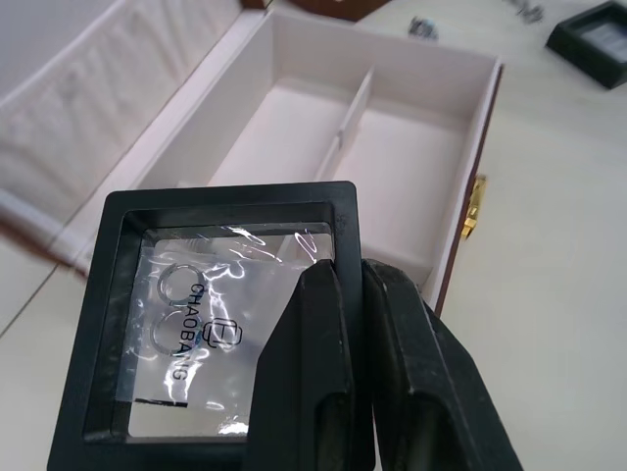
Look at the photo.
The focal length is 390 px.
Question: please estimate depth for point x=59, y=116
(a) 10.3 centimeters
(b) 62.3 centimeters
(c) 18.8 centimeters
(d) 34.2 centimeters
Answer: c

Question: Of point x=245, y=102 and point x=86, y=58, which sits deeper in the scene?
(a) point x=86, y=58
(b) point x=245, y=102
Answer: b

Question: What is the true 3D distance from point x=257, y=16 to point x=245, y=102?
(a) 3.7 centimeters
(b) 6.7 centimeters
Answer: b

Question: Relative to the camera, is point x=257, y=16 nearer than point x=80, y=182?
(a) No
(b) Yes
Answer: a

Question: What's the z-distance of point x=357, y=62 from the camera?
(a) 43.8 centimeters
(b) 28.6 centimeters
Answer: b

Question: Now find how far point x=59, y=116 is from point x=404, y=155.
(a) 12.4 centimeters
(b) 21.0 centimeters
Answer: b

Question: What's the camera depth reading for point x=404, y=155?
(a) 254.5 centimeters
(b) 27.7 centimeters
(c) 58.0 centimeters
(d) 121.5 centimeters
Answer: b

